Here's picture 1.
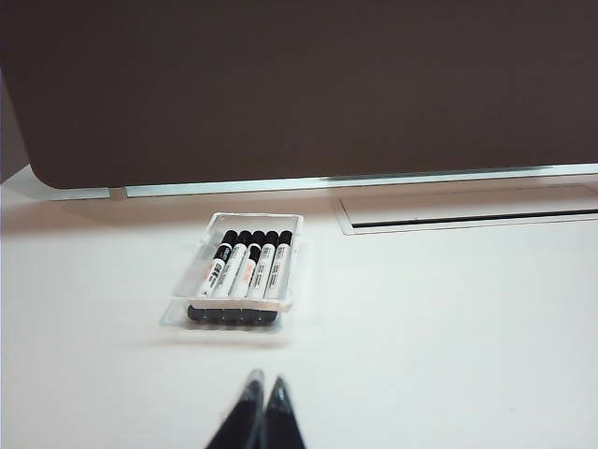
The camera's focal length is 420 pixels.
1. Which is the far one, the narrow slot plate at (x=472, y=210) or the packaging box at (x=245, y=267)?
The narrow slot plate
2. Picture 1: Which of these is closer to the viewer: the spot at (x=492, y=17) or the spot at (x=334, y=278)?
The spot at (x=334, y=278)
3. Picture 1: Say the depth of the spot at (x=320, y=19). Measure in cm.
51.2 centimeters
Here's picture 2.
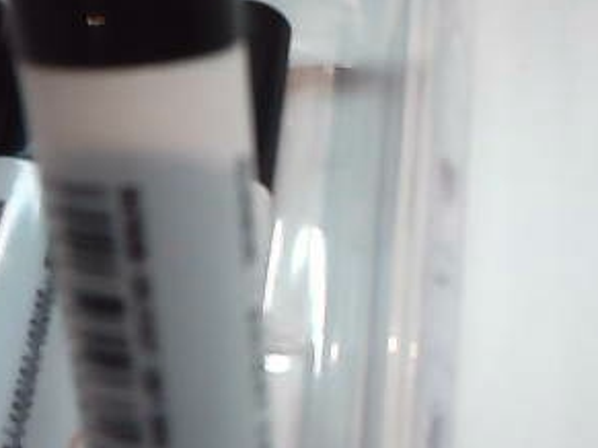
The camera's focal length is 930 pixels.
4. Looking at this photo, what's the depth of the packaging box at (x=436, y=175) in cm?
15.1 centimeters
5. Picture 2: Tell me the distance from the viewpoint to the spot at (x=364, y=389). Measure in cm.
13.8 centimeters
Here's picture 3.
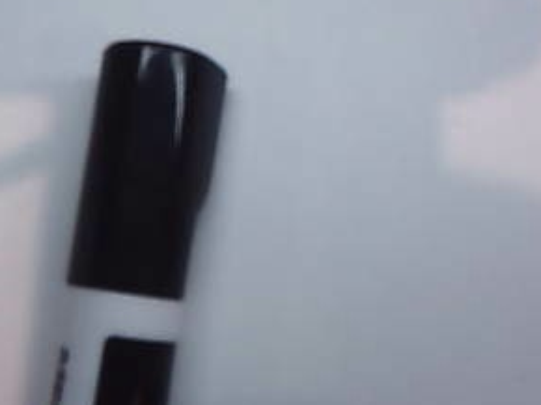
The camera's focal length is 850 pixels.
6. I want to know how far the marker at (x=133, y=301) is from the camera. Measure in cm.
10.1 centimeters
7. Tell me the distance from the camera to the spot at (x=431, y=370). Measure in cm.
11.7 centimeters
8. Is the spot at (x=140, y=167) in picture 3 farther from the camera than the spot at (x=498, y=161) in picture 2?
No
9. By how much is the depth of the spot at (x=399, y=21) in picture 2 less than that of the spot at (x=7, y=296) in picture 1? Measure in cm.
23.7 centimeters
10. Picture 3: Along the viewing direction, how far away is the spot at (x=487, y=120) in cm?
12.0 centimeters
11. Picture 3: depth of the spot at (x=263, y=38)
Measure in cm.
12.1 centimeters
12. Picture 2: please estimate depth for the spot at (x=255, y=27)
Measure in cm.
14.1 centimeters
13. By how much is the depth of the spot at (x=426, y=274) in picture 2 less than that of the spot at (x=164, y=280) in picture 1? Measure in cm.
28.1 centimeters
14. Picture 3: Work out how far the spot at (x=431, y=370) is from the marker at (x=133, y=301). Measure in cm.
4.1 centimeters
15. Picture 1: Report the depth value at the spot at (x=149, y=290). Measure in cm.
40.8 centimeters
